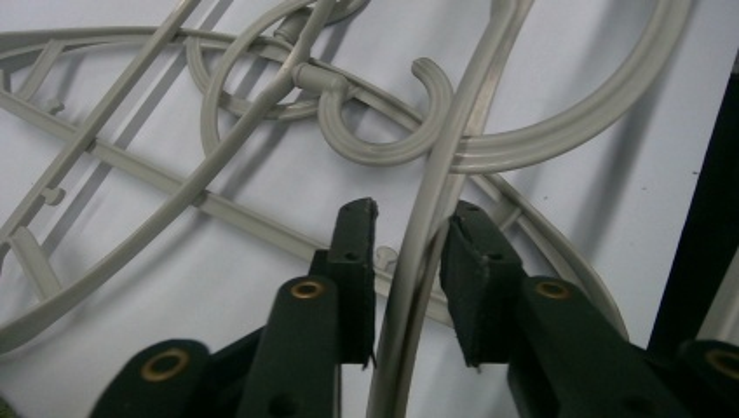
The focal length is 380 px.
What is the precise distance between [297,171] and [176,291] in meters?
0.09

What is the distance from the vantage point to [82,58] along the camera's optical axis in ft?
0.85

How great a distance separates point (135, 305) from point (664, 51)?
231 mm

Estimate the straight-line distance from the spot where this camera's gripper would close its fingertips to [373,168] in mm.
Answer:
83

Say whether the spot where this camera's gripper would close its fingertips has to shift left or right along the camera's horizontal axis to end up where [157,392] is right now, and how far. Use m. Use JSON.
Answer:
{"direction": "left", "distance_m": 0.039}

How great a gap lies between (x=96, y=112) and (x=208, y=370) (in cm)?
22.3

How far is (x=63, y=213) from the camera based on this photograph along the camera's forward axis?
0.720ft

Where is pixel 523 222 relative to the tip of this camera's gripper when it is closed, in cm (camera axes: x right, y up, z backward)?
(5.6, 0.2, -4.9)

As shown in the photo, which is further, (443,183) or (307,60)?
(307,60)

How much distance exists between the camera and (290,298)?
0.231 ft

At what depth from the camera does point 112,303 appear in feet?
0.64

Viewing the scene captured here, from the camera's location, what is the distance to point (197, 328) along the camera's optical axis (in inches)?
7.12

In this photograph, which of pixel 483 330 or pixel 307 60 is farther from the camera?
pixel 307 60

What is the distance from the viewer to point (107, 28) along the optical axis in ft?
0.82

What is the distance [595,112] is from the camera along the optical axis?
87 millimetres

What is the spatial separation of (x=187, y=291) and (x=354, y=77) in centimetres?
13.9

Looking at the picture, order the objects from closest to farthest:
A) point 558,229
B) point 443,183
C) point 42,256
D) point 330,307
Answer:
1. point 330,307
2. point 443,183
3. point 558,229
4. point 42,256

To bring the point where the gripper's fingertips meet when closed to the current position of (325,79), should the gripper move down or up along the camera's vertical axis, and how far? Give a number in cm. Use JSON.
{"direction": "up", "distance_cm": 7.1}

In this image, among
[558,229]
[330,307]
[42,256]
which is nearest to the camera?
[330,307]

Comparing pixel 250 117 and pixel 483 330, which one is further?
pixel 250 117

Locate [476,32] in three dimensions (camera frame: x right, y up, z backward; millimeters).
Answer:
(59, 98, -207)

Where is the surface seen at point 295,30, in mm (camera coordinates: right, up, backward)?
(-44, 106, -223)

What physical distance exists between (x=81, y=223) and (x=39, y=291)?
46mm

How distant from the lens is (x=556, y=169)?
0.17 m

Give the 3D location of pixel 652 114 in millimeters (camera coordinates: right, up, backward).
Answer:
(130, 44, -173)

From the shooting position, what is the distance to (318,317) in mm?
65

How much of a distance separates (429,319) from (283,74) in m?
0.14
